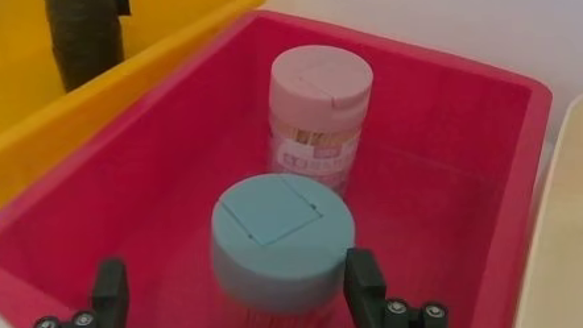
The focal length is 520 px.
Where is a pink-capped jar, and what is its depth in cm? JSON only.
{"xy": [319, 90], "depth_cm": 24.0}
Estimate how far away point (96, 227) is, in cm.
24.7
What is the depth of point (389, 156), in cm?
32.3
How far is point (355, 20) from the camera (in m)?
0.397
